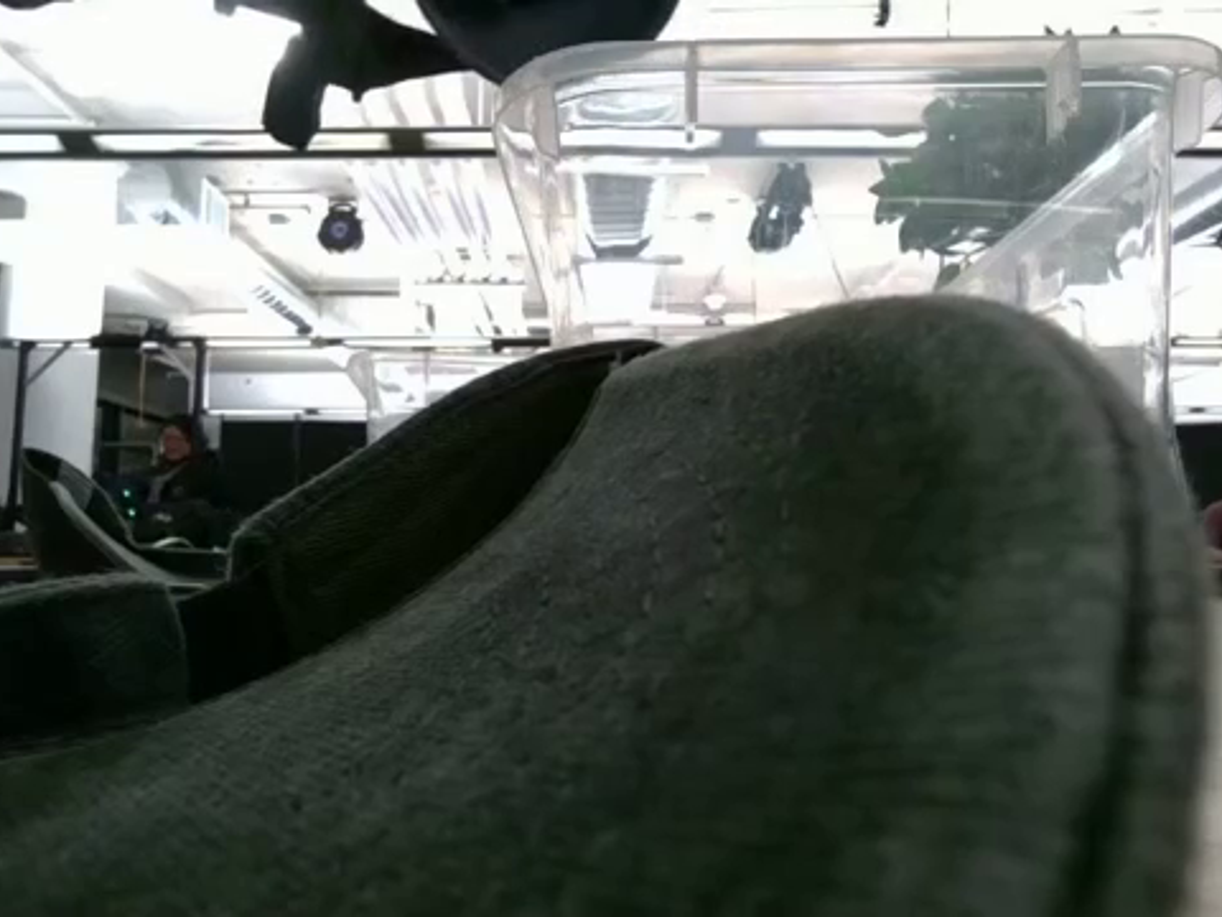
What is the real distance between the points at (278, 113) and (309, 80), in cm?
2.6
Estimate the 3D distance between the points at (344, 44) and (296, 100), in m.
0.040
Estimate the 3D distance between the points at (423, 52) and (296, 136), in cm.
8.7
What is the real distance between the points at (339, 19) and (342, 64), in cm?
2.3
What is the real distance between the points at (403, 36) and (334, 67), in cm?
4.6
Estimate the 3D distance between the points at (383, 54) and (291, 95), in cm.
5.5
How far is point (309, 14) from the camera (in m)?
0.418
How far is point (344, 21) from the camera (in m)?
0.459
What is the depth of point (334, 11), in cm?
43.2
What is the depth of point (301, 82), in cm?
45.9
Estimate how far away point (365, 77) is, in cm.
45.5
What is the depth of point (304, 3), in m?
0.413
